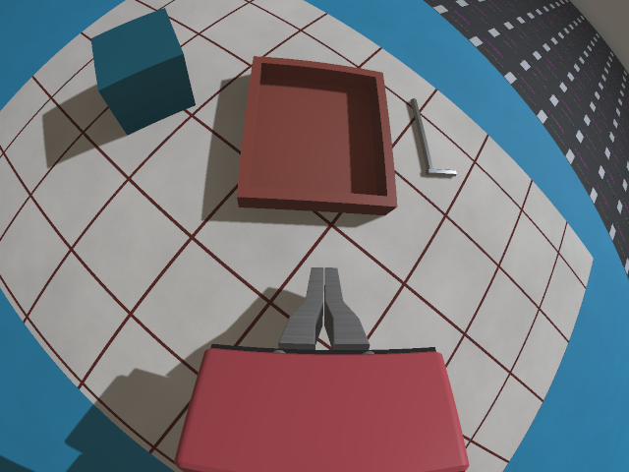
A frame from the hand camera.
### Camera distance of the cube at (142,71) in cm?
I'd say 13.5 cm.

### What's the spatial distance between the hex key at (426,147) and the tray at (316,139) in cm?
roughly 7.9 cm

### From the camera, how far is the tray at (316,139) in cm?
Looks like 19.6 cm.

